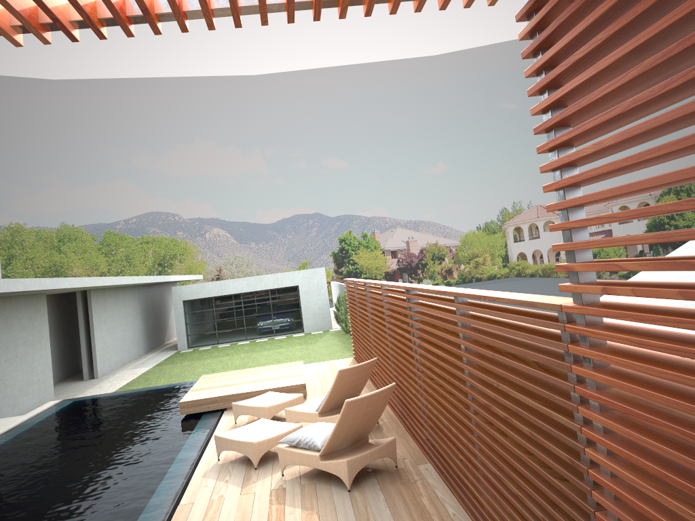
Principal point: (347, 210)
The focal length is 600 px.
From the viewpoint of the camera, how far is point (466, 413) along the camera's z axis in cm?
430

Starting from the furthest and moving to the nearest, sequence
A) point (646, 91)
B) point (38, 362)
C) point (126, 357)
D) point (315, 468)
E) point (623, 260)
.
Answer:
1. point (126, 357)
2. point (38, 362)
3. point (315, 468)
4. point (623, 260)
5. point (646, 91)

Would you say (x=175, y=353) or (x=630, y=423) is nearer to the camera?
(x=630, y=423)

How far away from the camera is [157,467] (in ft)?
22.7

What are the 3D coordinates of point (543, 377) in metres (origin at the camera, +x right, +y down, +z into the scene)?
(0.93, 0.79, 2.83)

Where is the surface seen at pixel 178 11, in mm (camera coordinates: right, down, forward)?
(-654, -772, 2325)

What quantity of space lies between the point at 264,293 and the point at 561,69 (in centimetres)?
2533

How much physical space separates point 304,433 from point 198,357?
17.8 m

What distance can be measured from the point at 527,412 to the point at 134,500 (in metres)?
4.51

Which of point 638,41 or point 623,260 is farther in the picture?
point 623,260

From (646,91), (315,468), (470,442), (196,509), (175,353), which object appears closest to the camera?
(646,91)

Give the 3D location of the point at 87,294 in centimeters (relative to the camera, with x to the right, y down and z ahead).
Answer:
(-878, 284, 2030)

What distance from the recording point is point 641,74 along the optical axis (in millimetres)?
1830

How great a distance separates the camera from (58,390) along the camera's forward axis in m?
18.4

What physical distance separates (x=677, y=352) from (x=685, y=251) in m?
14.0

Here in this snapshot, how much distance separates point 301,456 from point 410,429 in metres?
1.53

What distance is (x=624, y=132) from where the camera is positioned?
1940 millimetres

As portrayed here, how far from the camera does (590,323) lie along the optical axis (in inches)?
96.1

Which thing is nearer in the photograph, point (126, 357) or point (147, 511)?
point (147, 511)

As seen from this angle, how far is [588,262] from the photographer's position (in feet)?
7.79

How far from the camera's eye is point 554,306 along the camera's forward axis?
8.60 ft

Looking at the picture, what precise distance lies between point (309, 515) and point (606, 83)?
4.29 m

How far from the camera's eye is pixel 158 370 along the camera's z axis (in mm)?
20186
